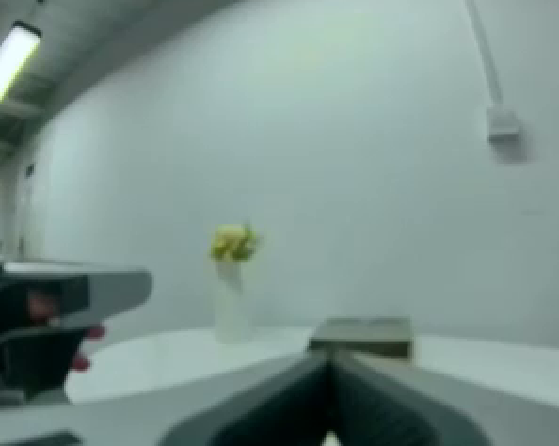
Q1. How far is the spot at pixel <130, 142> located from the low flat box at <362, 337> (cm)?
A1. 154.4 centimeters.

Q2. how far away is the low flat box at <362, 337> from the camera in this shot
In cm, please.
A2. 61.5 centimeters.

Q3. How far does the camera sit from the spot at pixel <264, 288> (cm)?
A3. 100.0 centimeters.

